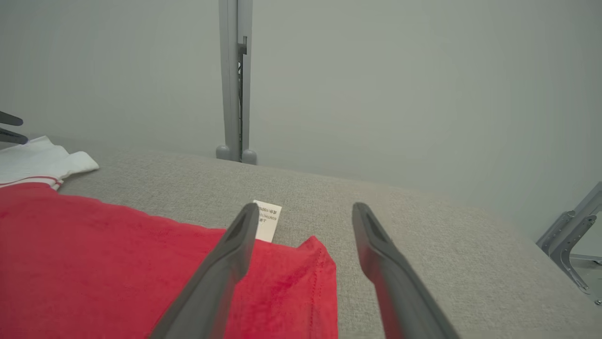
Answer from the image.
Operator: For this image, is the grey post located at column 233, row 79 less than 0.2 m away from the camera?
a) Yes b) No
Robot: b)
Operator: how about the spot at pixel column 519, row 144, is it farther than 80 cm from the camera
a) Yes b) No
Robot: b)
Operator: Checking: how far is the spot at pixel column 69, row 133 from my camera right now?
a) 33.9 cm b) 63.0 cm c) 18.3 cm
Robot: b)
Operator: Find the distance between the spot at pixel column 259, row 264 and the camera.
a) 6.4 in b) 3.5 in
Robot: a)
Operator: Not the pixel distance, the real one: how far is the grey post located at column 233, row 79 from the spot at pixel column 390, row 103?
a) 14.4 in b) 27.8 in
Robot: a)
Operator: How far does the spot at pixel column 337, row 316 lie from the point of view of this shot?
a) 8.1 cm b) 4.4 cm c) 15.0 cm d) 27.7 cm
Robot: c)
